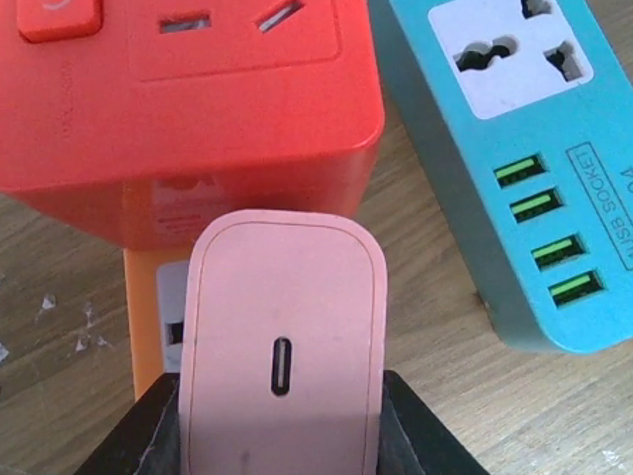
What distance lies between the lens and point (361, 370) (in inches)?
3.04

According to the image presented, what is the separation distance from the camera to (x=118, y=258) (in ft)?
0.539

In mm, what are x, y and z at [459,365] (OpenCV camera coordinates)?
(40, 36, 164)

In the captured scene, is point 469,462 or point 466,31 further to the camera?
point 466,31

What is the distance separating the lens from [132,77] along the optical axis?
0.258ft

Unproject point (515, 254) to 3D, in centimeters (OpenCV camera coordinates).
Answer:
(4.8, 0.4, 13.8)

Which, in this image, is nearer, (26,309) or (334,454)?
(334,454)

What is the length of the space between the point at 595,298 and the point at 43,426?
0.151 meters

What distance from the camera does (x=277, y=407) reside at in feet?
0.250

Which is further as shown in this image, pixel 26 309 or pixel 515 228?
pixel 26 309

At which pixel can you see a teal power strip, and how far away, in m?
[534,133], 0.143 m

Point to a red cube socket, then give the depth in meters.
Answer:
(178, 19), 0.081 meters

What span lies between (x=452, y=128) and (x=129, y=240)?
0.083 m

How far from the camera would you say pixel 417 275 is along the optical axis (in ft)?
0.548

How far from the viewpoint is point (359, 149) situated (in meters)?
0.078

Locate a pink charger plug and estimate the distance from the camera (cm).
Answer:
[280,366], 7.7 cm

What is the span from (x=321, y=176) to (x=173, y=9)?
0.034 metres

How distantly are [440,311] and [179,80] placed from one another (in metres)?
0.113

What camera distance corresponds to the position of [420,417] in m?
0.073

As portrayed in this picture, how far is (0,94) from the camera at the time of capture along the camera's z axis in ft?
0.256
